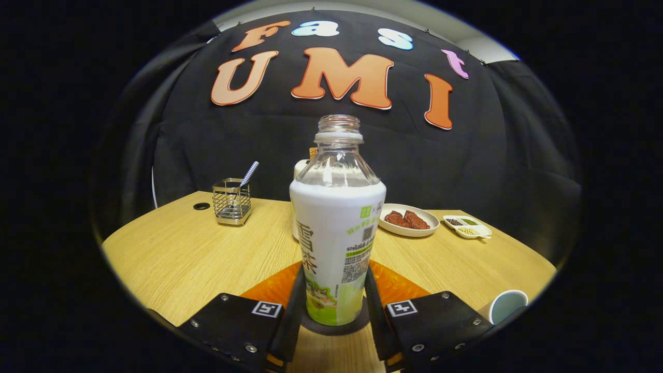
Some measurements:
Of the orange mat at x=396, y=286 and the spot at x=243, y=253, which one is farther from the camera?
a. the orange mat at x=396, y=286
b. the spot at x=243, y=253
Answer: b. the spot at x=243, y=253
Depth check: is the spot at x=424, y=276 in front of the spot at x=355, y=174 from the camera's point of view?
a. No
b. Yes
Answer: a. No
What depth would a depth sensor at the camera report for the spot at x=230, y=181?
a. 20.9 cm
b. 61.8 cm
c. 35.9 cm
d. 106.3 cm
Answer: c. 35.9 cm
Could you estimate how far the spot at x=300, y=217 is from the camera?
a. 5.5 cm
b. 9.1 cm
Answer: b. 9.1 cm
